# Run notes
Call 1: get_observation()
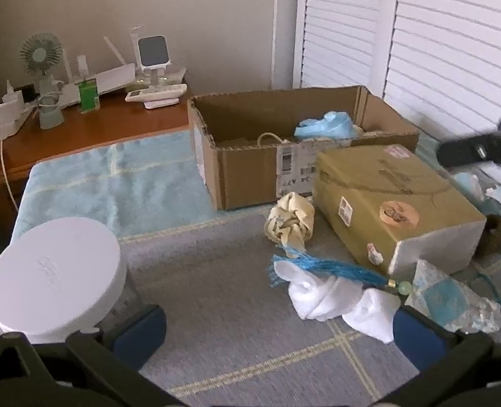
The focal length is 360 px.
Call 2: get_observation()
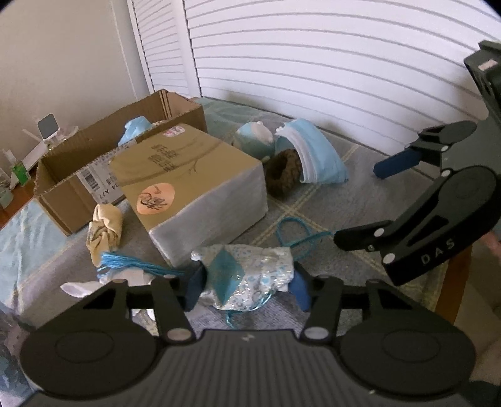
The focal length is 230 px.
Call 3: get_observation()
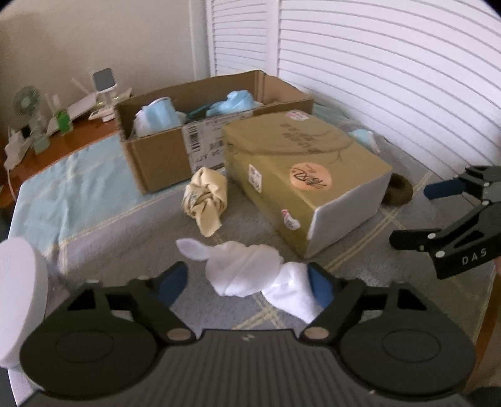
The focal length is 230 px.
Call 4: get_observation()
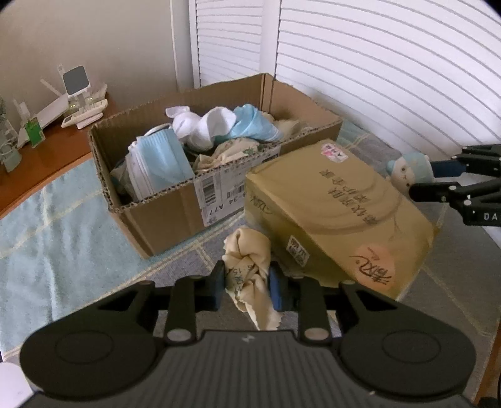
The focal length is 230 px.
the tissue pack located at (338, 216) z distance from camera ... 13.9 cm
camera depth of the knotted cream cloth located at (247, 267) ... 13.2 cm
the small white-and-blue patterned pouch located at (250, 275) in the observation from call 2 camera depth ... 12.9 cm
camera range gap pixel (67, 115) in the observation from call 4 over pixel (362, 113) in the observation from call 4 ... 14.9 cm
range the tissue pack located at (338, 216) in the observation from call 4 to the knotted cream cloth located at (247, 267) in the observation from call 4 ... 6.4 cm
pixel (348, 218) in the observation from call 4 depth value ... 13.9 cm
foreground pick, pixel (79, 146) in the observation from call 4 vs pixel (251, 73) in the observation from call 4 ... pixel (79, 146) in the observation from call 4
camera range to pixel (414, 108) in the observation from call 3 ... 26.2 cm
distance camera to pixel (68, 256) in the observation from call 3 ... 17.9 cm
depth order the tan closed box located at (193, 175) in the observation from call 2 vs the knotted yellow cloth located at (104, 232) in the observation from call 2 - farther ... the knotted yellow cloth
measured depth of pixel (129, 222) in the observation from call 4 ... 13.9 cm
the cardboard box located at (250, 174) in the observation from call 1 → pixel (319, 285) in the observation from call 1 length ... 13.6 cm
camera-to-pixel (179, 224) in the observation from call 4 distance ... 17.3 cm
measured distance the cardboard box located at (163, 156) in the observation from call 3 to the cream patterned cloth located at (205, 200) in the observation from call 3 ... 6.3 cm
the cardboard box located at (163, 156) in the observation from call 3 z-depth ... 21.0 cm
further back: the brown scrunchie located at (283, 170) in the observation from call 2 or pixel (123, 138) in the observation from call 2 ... pixel (123, 138) in the observation from call 2
